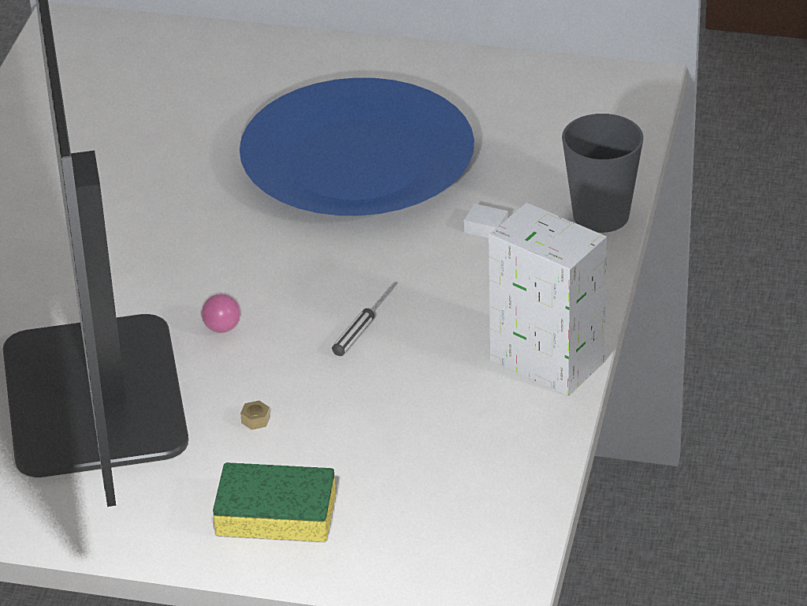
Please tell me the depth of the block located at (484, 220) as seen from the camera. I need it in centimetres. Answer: 297cm
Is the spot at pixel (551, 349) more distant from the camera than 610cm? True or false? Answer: false
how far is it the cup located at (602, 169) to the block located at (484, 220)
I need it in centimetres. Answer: 15cm
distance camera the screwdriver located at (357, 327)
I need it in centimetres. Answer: 284cm
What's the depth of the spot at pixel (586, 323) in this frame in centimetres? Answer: 274cm
